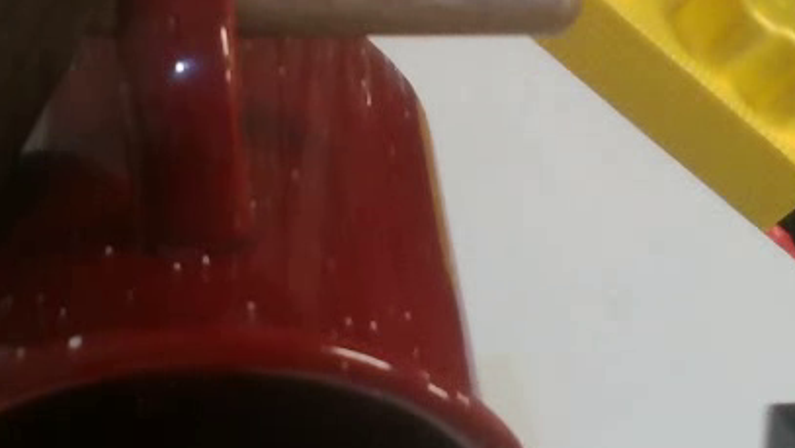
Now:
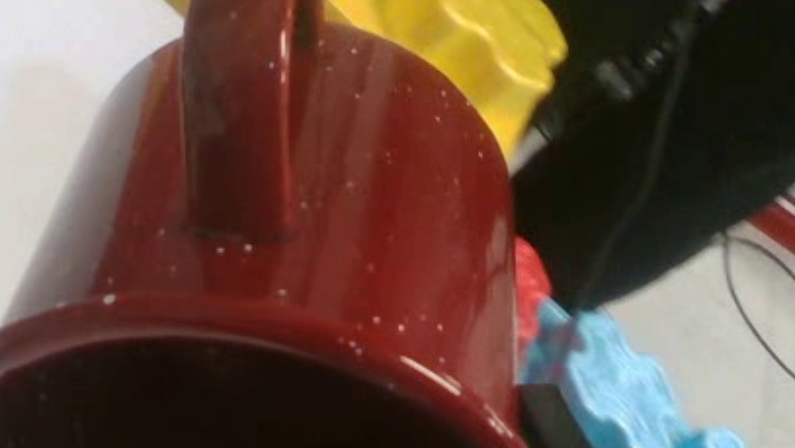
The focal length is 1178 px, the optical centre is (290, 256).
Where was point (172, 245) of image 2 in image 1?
moved
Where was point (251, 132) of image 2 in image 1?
moved
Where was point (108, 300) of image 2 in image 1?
moved
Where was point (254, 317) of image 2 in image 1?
moved
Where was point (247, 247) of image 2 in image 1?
moved
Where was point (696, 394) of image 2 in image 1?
out of view
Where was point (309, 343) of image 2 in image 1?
moved
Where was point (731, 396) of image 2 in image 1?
out of view
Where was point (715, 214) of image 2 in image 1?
out of view
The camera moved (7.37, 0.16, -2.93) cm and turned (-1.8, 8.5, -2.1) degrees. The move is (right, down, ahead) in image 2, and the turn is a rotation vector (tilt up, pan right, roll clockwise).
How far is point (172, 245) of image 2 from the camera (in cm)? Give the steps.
Same point in image 1: it moved, so can't triangulate
Estimated depth ~ 14.2 cm
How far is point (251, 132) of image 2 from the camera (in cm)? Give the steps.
Same point in image 1: it moved, so can't triangulate
Estimated depth ~ 13.5 cm
